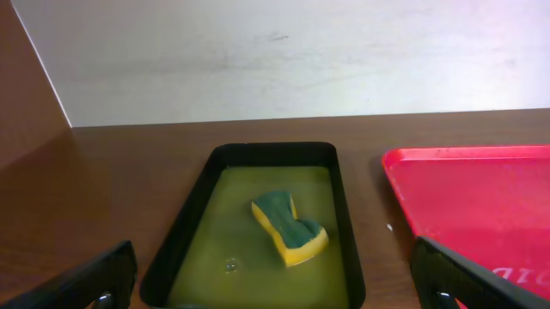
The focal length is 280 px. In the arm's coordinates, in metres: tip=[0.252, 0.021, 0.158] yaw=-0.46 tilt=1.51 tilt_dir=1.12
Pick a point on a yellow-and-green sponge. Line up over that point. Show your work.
Yellow-and-green sponge: pixel (298, 235)
Going straight down, the gripper lands: below the image
Error right in the image ≈ 0.015 m
Error up in the image ≈ 0.141 m
Image right, in the arm's axes = (cos(yaw), sin(yaw)) = (cos(-0.46), sin(-0.46)) = (0.896, -0.444)
Image up, in the arm's axes = (-sin(yaw), cos(yaw)) = (0.444, 0.896)
Move = error right × image right + error up × image up = 0.015 × (0.896, -0.444) + 0.141 × (0.444, 0.896) = (0.076, 0.120) m
Goal = tip + move = (0.252, 0.021) + (0.076, 0.120) = (0.328, 0.141) m
Distance to move = √(0.076² + 0.120²) = 0.142 m
Lined up to begin with (within 0.02 m)? 0.142 ≥ 0.02, so no
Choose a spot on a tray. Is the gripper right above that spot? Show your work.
Tray: pixel (473, 190)
Going straight down, the gripper lands: below the image
Error right in the image ≈ 0.254 m
Error up in the image ≈ 0.234 m
Image right, in the arm's axes = (cos(yaw), sin(yaw)) = (cos(-0.46), sin(-0.46)) = (0.896, -0.444)
Image up, in the arm's axes = (-sin(yaw), cos(yaw)) = (0.444, 0.896)
Move = error right × image right + error up × image up = 0.254 × (0.896, -0.444) + 0.234 × (0.444, 0.896) = (0.331, 0.097) m
Goal = tip + move = (0.252, 0.021) + (0.331, 0.097) = (0.583, 0.118) m
Distance to move = √(0.331² + 0.097²) = 0.345 m
Lined up (within 0.02 m)? 0.345 ≥ 0.02, so no
